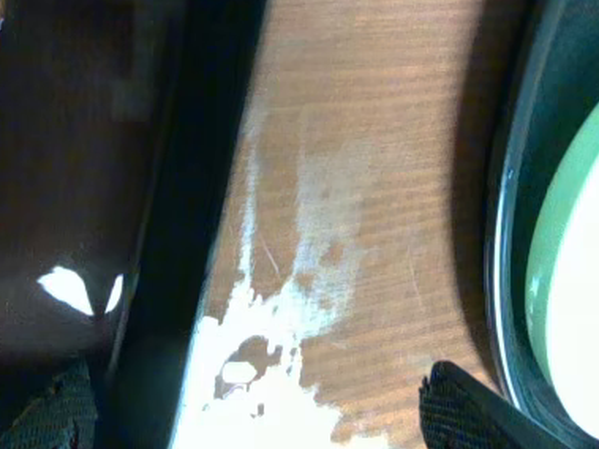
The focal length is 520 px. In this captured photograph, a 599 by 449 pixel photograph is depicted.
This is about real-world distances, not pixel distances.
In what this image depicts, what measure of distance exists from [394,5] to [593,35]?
7.8cm

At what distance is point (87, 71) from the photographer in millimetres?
121

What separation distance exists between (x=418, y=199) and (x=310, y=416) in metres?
0.09

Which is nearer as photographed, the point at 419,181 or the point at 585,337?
the point at 419,181

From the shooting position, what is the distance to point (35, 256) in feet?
0.42

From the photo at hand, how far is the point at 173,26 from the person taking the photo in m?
0.13

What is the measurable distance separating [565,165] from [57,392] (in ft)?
0.58

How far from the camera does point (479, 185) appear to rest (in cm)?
18.7

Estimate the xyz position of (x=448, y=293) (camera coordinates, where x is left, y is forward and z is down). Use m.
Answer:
(-0.055, 0.197, 0.025)

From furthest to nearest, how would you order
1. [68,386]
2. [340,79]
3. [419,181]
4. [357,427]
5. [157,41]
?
[357,427]
[419,181]
[340,79]
[157,41]
[68,386]

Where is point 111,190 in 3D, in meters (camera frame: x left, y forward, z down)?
(0.050, 0.133, -0.009)

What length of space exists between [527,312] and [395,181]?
0.250ft

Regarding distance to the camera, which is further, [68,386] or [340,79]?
[340,79]

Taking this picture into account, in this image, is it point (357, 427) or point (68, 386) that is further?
point (357, 427)

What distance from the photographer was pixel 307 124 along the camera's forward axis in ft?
0.50

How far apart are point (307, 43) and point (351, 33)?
1.4cm

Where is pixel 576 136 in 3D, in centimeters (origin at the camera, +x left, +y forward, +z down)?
(-9.8, 18.9, -3.1)

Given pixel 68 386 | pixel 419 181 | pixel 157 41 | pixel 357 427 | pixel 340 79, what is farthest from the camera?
pixel 357 427

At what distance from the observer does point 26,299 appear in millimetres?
131

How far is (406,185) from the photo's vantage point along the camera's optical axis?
0.570 ft

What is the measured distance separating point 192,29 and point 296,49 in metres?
0.03

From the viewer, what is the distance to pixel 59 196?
128mm

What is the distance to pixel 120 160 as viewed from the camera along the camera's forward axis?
131 mm
